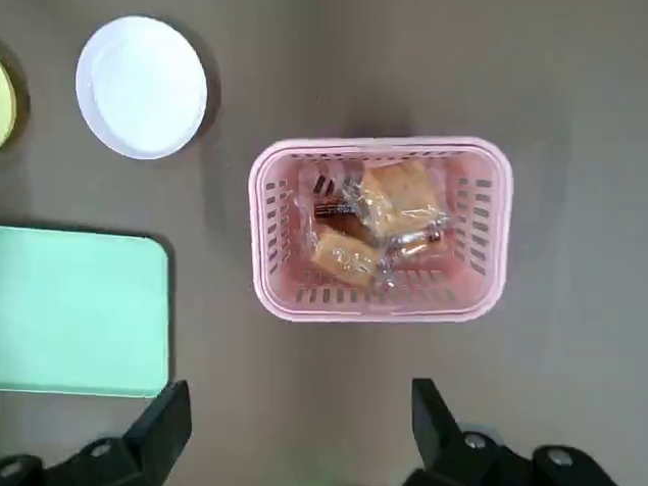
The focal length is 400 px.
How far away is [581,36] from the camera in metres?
0.507

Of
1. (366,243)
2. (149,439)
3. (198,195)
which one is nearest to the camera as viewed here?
(149,439)

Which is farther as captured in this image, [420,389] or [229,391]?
[229,391]

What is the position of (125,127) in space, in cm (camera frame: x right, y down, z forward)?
(-28.5, -16.6, 56.5)

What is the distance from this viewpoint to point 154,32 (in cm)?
53.2

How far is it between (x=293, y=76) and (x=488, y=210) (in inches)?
12.32

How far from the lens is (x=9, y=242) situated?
0.612 m

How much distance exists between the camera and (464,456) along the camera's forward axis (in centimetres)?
9.0

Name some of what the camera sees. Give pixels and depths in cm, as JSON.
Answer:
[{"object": "small pink basket", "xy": [378, 231], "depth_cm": 45.0}]

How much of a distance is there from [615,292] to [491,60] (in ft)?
1.236

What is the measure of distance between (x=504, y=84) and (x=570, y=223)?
8.49 inches

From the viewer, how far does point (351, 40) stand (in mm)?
526

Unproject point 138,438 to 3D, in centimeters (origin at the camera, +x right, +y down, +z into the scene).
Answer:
(-5.1, 5.4, 10.7)

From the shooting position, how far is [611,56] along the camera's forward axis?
509 millimetres

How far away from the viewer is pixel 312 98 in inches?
21.44

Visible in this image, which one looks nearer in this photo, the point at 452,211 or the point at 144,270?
the point at 452,211

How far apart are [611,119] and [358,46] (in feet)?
1.158

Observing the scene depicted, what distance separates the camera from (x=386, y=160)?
1.561 feet
